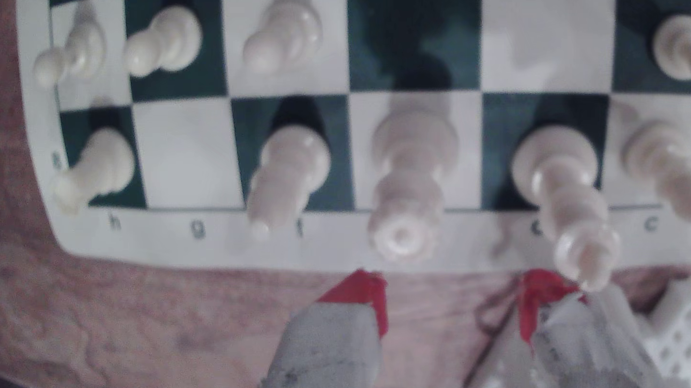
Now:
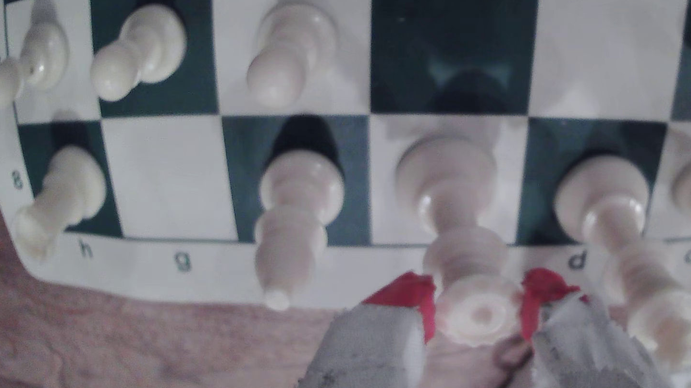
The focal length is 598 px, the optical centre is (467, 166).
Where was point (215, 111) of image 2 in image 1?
[225, 94]
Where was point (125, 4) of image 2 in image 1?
[153, 6]
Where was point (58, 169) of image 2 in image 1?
[94, 144]
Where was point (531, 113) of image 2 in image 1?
[484, 88]
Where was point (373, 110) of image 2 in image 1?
[351, 89]
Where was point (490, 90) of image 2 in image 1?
[447, 69]
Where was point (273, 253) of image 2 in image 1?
[261, 194]
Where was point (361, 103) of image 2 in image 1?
[341, 83]
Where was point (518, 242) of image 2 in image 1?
[483, 207]
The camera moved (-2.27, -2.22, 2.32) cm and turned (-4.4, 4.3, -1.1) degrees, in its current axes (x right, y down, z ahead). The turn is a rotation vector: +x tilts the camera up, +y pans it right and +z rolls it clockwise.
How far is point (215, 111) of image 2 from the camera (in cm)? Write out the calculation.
In image 1: (225, 94)
Lens distortion: too large to triangulate
Depth ≈ 13.4 cm
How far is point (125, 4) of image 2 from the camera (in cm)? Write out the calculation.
In image 1: (153, 6)
Lens distortion: too large to triangulate
Depth ≈ 11.7 cm
